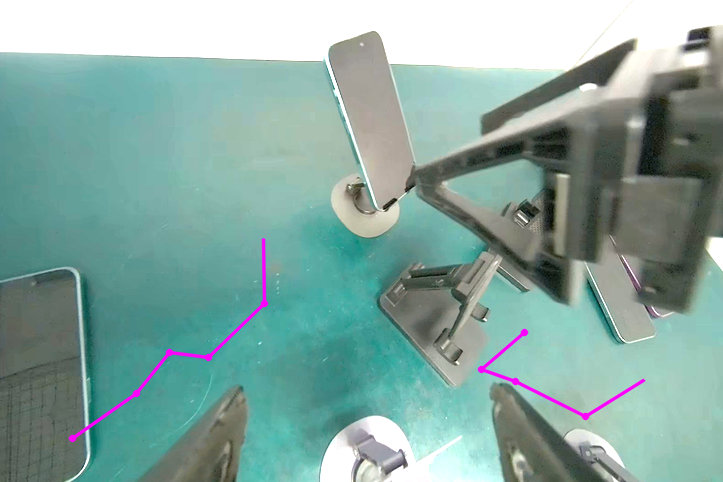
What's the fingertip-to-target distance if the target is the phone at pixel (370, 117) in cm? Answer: 24.1 cm from the fingertips.
